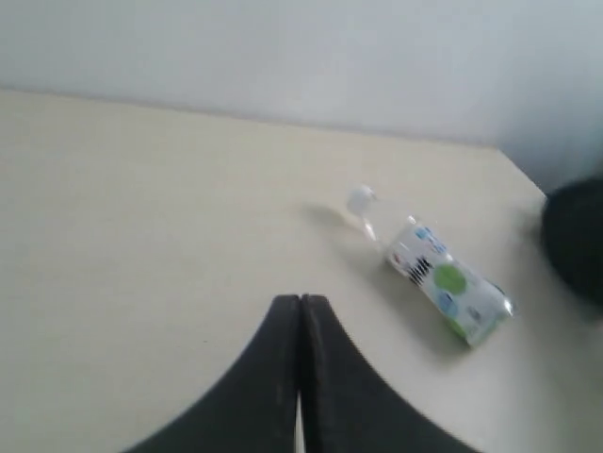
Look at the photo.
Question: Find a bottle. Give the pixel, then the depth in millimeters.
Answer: 433,281, 545 millimetres

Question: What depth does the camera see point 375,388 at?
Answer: 76 millimetres

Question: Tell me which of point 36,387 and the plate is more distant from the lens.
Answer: plate not found

